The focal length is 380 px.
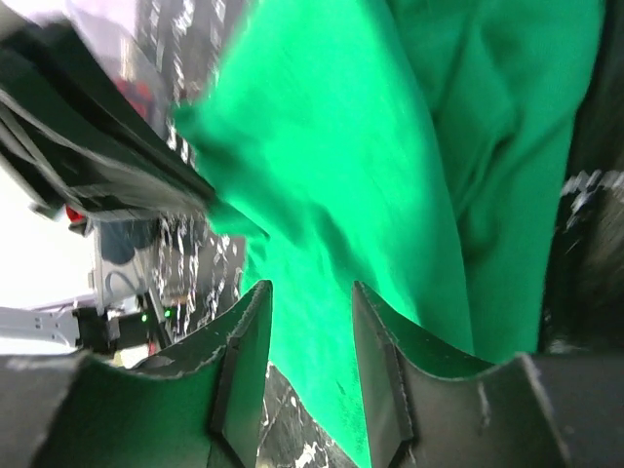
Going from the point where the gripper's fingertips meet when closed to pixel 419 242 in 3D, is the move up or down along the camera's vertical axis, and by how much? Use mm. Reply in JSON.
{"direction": "up", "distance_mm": 18}

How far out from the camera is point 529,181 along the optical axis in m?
0.123

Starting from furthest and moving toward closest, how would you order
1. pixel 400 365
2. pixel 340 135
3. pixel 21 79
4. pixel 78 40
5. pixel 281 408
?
pixel 281 408 → pixel 78 40 → pixel 21 79 → pixel 340 135 → pixel 400 365

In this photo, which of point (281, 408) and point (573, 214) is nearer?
point (573, 214)

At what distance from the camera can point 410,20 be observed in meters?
0.133

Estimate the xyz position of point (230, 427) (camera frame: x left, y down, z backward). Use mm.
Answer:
(17, 37, -75)

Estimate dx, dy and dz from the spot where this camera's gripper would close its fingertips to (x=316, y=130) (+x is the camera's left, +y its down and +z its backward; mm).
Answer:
(-2, -66, -14)

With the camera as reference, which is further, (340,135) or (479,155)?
(340,135)

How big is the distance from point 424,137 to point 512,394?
0.097 m

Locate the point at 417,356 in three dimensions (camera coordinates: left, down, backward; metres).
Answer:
(-0.020, 0.024, -0.076)

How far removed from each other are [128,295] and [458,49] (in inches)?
26.15

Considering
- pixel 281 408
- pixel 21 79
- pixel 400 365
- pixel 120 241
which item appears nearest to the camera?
pixel 400 365

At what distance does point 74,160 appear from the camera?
0.696 feet

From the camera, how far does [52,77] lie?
0.195m

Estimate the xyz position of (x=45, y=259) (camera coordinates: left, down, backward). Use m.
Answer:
(0.602, 0.048, -0.840)

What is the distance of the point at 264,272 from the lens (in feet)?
0.897

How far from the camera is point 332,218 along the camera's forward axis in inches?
7.41

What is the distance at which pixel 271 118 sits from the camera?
0.178 meters

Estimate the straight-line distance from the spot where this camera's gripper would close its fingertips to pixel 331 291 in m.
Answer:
0.045

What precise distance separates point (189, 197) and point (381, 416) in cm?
18.3

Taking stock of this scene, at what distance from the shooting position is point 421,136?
0.120 m

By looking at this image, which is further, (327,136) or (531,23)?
(327,136)

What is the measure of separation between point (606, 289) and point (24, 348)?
64.7cm

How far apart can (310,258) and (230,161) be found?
7.6 centimetres

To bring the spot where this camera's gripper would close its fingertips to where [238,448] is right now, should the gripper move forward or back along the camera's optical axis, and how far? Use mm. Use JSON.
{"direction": "back", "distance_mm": 67}

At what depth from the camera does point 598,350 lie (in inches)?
4.73

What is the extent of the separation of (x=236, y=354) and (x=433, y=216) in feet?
0.259
